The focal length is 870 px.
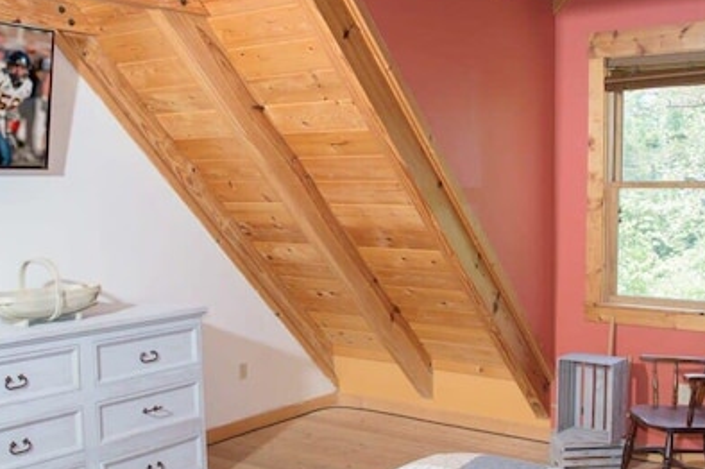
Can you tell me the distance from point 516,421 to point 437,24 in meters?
2.13

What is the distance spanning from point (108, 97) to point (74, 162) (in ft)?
1.15

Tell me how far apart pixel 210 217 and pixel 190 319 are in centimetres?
79

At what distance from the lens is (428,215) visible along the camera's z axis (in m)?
3.64

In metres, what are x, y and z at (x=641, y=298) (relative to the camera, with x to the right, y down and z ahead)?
(1.42, 0.31, 4.25)

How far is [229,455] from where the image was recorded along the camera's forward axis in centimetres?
429

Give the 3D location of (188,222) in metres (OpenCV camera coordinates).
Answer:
(-0.83, -0.06, 4.41)

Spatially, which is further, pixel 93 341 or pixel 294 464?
pixel 294 464

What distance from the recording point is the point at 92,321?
11.4 feet

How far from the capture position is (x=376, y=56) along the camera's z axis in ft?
10.7

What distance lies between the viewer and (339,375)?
525cm

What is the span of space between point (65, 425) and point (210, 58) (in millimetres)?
1556

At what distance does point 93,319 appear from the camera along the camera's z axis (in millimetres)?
3525

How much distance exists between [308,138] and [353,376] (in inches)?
77.5

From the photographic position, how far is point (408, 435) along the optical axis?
4.57m

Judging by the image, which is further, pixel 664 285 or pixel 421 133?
pixel 664 285

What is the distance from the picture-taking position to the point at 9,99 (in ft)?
11.4

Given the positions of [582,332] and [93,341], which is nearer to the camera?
[93,341]

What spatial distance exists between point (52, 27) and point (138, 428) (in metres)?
1.71

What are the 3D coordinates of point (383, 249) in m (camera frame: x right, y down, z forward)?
(0.15, 0.07, 4.08)

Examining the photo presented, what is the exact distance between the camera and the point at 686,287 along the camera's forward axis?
13.5 feet
